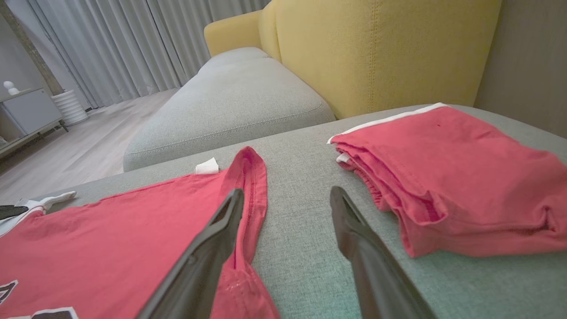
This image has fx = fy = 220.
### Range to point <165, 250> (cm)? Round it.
17 centimetres.

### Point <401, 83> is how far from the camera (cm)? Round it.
44 centimetres.

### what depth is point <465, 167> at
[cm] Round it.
15 centimetres.

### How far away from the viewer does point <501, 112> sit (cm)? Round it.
46 centimetres.

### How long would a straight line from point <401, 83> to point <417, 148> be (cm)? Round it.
35 centimetres.

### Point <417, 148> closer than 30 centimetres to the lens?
Yes.

